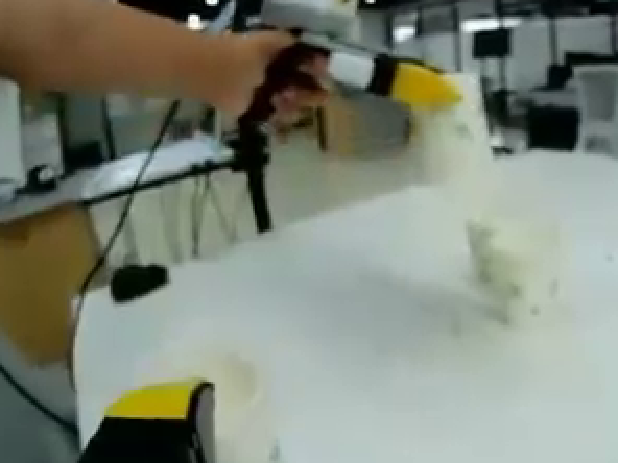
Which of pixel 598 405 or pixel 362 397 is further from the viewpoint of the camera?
pixel 362 397

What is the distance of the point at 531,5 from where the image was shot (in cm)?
465.7

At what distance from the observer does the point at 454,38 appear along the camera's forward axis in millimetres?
5209

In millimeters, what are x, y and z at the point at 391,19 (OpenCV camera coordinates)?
(979, -2864, 5458)

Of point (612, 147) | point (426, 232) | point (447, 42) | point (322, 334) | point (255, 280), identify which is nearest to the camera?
point (322, 334)

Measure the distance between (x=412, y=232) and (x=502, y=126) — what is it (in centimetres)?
523.5

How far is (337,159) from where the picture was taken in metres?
5.67

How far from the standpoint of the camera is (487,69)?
5.19 meters

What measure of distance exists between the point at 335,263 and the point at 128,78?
37.2 centimetres

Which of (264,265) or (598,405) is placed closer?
(598,405)

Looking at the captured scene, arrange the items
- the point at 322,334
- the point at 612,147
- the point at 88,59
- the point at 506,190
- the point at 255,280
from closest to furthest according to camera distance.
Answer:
the point at 88,59 < the point at 322,334 < the point at 255,280 < the point at 506,190 < the point at 612,147

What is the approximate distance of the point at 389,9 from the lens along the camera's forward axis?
5.38m

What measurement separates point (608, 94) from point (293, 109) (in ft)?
6.57

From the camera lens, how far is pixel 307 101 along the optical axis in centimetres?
37.5

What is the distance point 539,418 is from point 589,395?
47mm

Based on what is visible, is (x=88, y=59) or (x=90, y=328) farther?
(x=90, y=328)

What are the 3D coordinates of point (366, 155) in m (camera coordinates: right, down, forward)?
(0.729, -0.980, 5.633)

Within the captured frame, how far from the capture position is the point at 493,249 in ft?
1.22

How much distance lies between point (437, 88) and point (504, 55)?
183.49 inches

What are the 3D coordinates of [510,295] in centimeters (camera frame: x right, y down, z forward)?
(17.7, 6.0, 36.5)

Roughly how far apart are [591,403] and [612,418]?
2.2 centimetres

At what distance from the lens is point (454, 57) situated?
5.29 metres

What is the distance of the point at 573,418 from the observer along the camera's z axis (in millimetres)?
256
